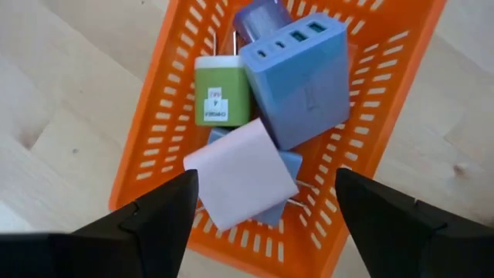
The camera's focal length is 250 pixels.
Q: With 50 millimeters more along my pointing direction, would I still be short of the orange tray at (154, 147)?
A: no
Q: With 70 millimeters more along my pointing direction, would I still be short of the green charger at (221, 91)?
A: no
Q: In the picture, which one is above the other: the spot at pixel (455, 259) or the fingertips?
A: the fingertips
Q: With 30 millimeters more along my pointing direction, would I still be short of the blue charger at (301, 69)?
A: no
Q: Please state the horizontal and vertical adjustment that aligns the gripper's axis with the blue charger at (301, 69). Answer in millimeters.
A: 13 millimeters right, then 45 millimeters up
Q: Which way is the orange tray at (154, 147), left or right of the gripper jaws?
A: left
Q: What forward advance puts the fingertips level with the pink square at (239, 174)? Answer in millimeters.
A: around 12 millimeters
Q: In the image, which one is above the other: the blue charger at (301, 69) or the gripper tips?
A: the blue charger at (301, 69)
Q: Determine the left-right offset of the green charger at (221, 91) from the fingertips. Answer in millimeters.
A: 23 millimeters left
